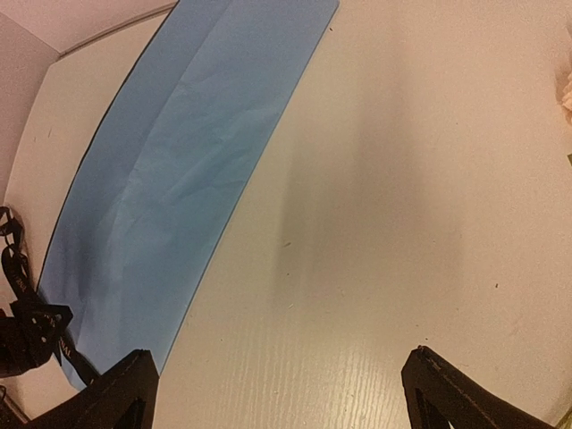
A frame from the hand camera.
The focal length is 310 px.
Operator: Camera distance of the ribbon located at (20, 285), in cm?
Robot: ~36.9 centimetres
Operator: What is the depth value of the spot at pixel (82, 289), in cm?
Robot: ~32.0 centimetres
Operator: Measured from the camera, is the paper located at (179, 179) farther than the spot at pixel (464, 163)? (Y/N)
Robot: Y
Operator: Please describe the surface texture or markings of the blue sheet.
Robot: The blue sheet is plain in colour, with faint creases and wrinkles.
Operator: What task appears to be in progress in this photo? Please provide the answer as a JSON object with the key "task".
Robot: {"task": "possibly arranging or wrapping items with a blue sheet and a dark ribbon on a table"}
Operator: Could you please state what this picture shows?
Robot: The picture shows a pale tabletop with a blue sheet and a dark ribbon-like item on the left, a partially visible pale object at the right edge, and dark gripper fingers at the bottom.
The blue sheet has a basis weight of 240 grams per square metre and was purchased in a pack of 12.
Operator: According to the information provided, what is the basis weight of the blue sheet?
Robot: The basis weight of the blue sheet is 240 grams per square metre.
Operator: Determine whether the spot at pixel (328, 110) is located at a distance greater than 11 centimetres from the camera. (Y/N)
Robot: Y
